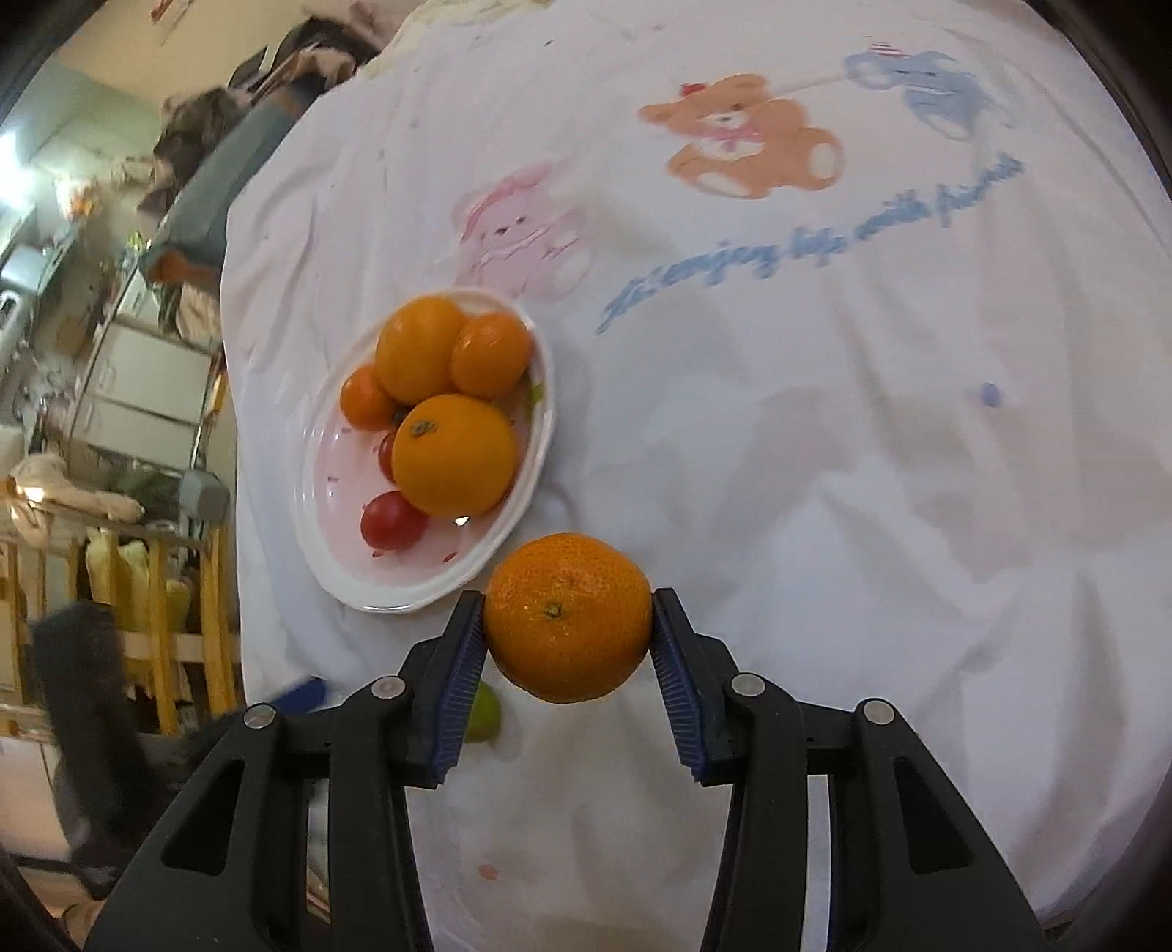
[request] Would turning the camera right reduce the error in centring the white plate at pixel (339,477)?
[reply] No
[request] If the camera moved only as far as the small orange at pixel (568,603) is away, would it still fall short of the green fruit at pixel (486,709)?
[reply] Yes
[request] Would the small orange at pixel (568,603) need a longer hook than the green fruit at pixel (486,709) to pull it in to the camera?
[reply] No
